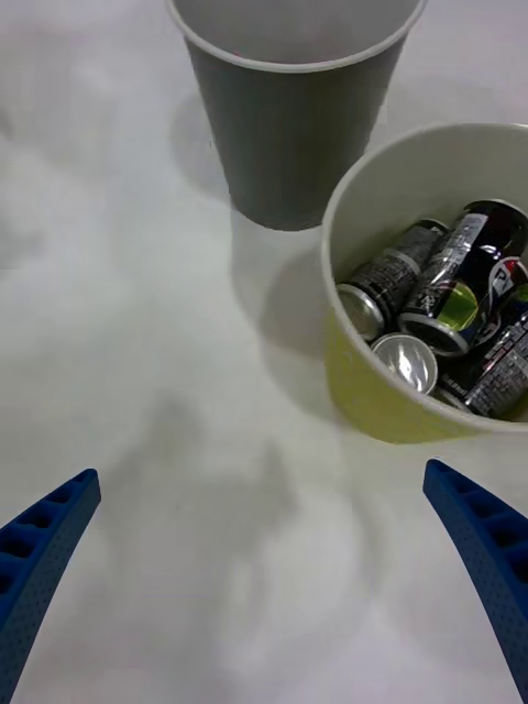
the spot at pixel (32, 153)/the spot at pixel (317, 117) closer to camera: spot at pixel (317, 117)
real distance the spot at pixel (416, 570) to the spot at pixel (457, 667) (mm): 82
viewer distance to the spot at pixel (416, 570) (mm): 399
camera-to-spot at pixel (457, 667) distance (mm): 374
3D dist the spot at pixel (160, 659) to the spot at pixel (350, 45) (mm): 604
